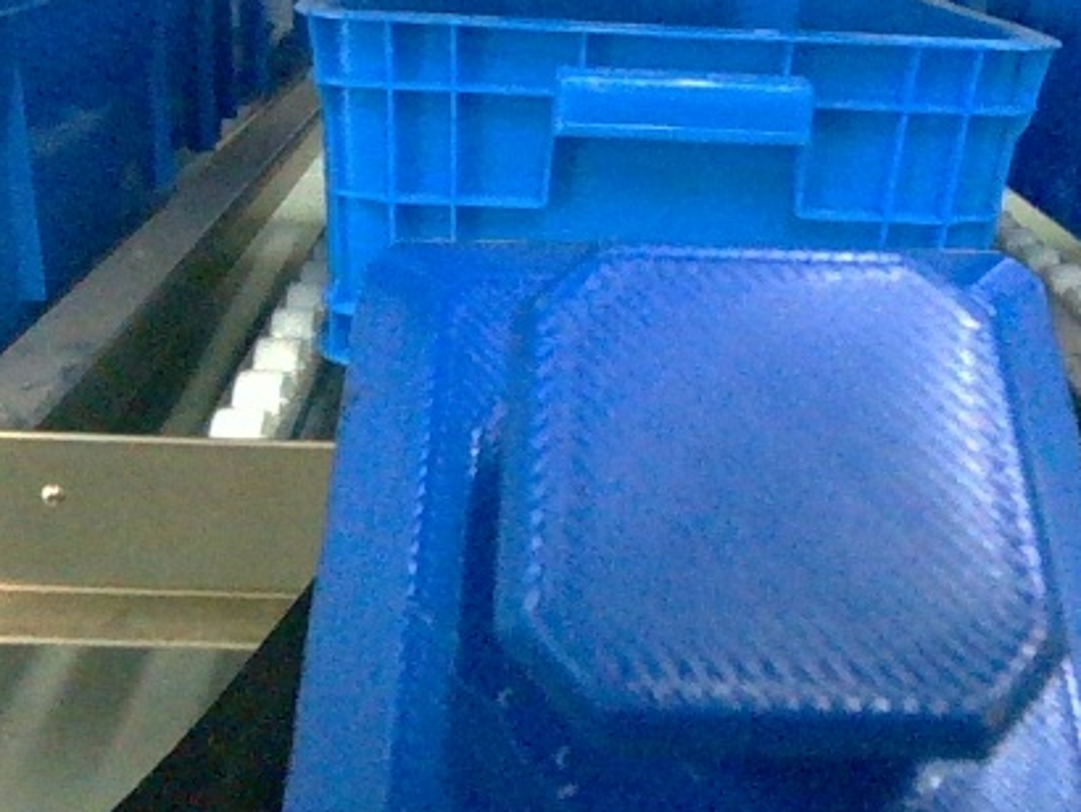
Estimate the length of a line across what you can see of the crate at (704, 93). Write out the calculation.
True span ~ 30.1 cm
Opposite edges: (327, 157), (1040, 37)
Span in pixels = sqrt((1040 - 327)**2 + (157 - 37)**2) = 723 px
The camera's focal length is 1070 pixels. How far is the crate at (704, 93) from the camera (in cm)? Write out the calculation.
Distance = focal length * true span / span in pixels = 1070 * 30.1 / 723 = 44.5 cm
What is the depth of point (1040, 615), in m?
0.063
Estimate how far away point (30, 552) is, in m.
0.415
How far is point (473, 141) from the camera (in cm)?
44.5
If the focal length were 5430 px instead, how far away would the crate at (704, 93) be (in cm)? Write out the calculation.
Distance = focal length * true span / span in pixels = 5430 * 30.1 / 723 = 226.1 cm
